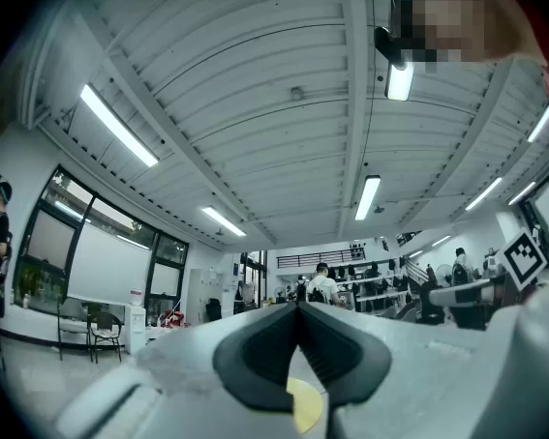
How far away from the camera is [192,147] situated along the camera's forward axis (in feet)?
5.204

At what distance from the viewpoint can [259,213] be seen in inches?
116.41

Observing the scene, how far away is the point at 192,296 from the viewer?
2.961 meters

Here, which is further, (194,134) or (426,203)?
(426,203)

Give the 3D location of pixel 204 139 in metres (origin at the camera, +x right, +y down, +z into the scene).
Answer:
(-0.825, -0.931, 1.540)

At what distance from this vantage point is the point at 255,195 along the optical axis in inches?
97.19

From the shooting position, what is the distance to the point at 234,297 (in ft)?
15.087

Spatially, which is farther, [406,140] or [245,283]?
[245,283]

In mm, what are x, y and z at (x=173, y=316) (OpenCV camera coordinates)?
(-2282, 2090, 2540)

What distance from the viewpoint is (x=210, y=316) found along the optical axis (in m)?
2.752

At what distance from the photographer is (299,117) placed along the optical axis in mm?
1303

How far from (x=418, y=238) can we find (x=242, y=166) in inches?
271.62

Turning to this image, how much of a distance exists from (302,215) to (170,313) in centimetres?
368.7

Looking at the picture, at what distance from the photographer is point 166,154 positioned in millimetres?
1663

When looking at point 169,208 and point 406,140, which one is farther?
point 169,208

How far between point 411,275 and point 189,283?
7957 millimetres

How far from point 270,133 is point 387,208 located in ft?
9.222
